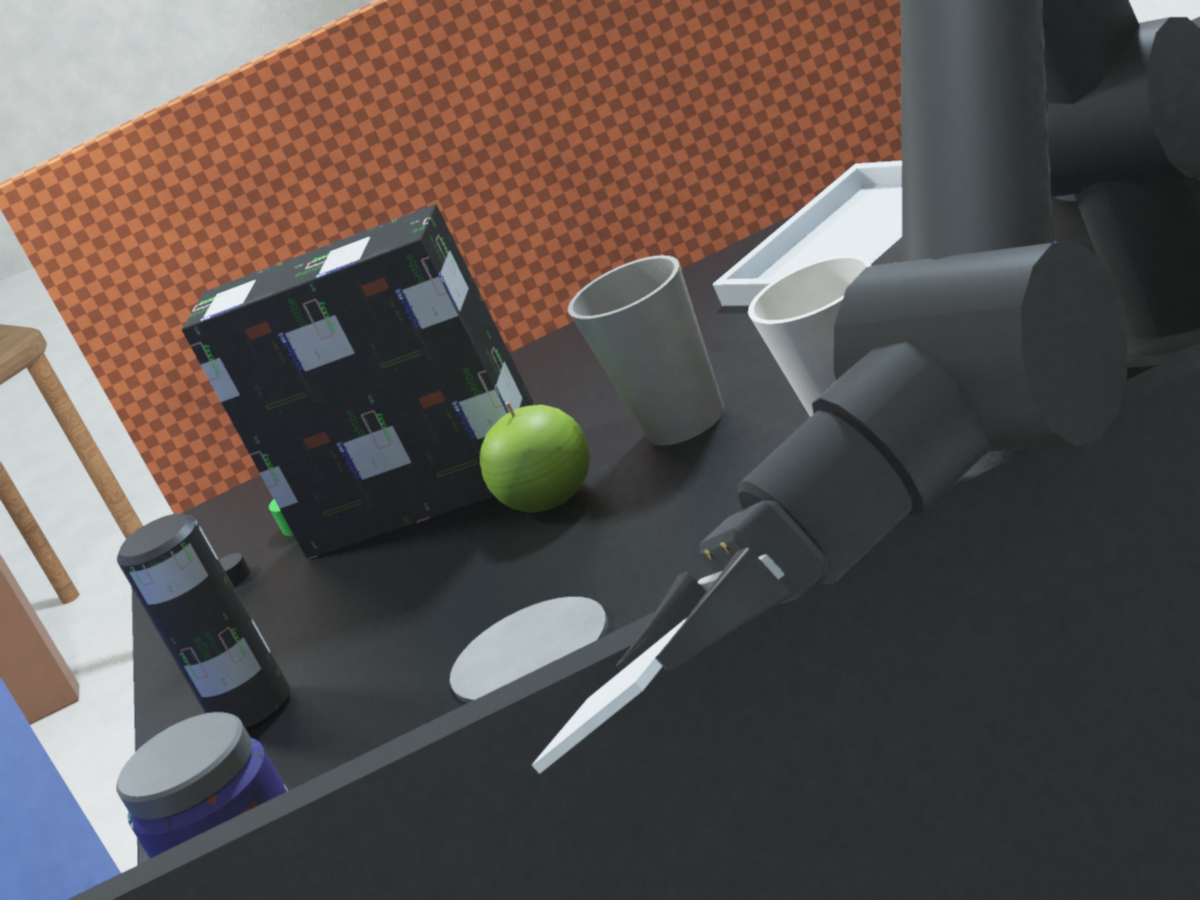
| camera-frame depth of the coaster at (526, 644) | 1.46 m. |
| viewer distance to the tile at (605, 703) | 1.02 m. |
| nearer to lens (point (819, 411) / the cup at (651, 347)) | Point (819, 411). |
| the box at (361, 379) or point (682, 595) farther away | The box at (361, 379). |
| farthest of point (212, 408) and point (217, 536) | Point (212, 408). |
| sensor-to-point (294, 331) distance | 1.64 m. |
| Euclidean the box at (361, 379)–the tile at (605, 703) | 0.67 m. |
